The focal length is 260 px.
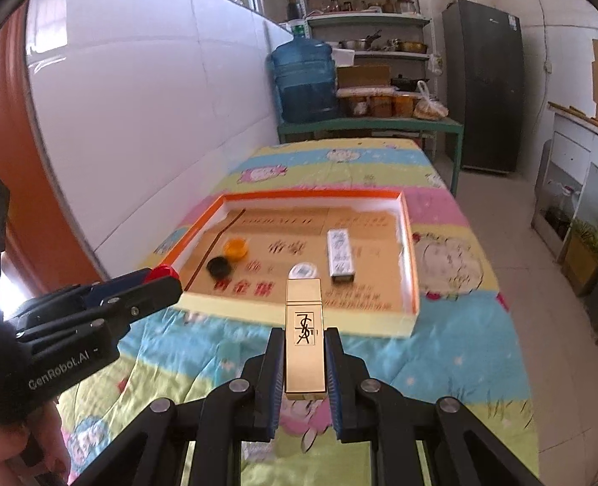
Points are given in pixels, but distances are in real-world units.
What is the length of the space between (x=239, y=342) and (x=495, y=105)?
2.281 metres

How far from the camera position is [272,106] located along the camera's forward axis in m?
0.998

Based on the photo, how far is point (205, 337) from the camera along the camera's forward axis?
0.787ft

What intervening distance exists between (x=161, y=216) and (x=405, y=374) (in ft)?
1.468

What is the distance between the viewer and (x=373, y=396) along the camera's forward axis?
64 mm

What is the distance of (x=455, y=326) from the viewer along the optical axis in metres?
0.205

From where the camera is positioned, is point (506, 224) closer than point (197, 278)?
No

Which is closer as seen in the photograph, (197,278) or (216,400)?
(216,400)

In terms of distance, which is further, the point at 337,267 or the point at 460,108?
the point at 460,108

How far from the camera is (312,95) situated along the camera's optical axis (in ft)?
3.306

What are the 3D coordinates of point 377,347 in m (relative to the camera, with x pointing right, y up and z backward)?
(0.068, -0.090, -0.205)

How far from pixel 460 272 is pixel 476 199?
153.5 cm

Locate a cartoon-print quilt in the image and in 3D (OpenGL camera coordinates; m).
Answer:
(457, 341), at (0.145, -0.087, -0.193)

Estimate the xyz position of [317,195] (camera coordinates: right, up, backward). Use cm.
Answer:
(2.8, 7.5, -40.1)

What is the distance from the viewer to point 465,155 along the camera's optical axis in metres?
1.692

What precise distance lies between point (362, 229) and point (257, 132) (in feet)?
2.204

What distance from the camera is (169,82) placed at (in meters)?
0.403

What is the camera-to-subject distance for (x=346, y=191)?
0.385 meters
